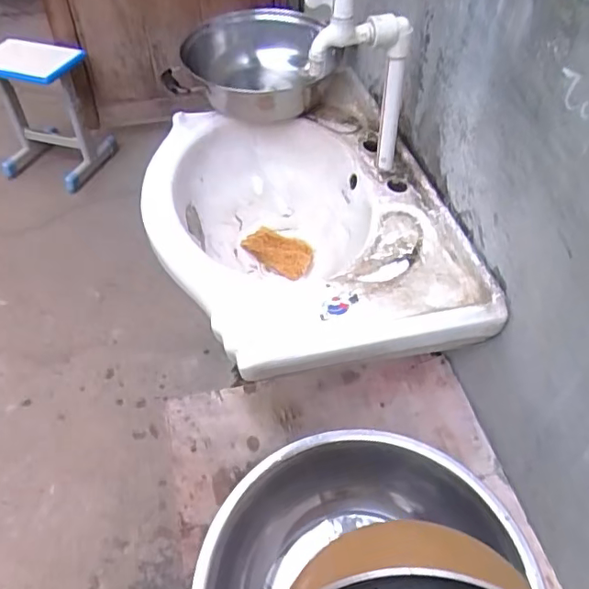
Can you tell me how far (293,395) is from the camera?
2.787 ft

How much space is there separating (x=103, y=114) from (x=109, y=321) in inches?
39.36

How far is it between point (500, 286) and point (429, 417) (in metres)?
0.248

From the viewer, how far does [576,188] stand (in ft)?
1.654

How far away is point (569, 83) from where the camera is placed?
1.613 feet

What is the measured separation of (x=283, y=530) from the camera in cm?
66.8

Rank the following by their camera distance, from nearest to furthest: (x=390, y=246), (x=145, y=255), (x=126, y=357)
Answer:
(x=390, y=246) < (x=126, y=357) < (x=145, y=255)

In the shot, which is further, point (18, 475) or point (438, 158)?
point (18, 475)

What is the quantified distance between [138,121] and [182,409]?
1712mm

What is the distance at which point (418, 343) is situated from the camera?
65.3cm

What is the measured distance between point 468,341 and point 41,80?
5.306 ft

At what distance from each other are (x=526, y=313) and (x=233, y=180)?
54.8 centimetres

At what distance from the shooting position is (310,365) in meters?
0.624

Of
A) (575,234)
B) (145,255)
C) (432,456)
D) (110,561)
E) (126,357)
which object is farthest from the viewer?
(145,255)

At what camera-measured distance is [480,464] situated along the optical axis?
751 mm

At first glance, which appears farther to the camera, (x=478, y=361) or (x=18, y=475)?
(x=18, y=475)

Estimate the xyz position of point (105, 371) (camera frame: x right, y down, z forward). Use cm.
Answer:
(-53.5, 21.6, 153.1)

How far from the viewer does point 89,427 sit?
55.41 inches

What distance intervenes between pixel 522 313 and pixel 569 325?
82 millimetres

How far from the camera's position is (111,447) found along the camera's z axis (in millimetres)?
1360

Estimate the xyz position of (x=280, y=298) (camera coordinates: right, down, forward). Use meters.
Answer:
(-0.018, 0.005, 0.668)

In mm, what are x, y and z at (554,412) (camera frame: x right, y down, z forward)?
(290, 131, 604)

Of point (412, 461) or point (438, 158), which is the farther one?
point (438, 158)
